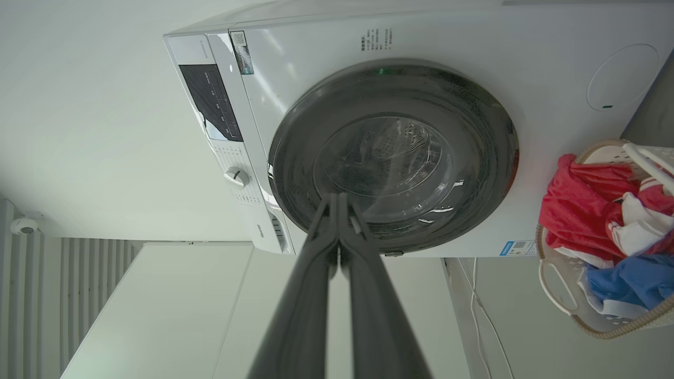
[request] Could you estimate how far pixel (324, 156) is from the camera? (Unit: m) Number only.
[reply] 0.539
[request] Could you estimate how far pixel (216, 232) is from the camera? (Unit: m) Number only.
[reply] 1.638
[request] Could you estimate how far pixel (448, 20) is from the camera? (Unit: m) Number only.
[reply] 0.365
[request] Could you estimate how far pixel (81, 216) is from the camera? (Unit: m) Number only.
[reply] 1.618
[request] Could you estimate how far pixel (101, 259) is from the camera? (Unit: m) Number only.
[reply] 1.762
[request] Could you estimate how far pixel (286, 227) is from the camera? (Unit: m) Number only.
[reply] 0.693
